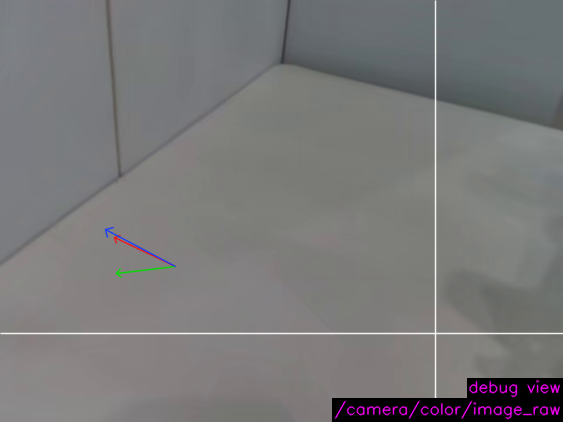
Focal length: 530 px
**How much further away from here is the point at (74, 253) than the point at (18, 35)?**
By about 70 mm.

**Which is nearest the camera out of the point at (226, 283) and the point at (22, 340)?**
The point at (22, 340) is closer to the camera.

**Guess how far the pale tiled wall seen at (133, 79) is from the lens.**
The pale tiled wall seen at (133, 79) sits about 432 mm away.

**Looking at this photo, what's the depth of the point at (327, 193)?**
The depth is 485 mm.

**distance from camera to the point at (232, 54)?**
Roughly 592 mm from the viewpoint.

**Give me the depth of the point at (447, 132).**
About 618 mm.

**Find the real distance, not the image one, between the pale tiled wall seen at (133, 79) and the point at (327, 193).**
My estimate is 192 mm.

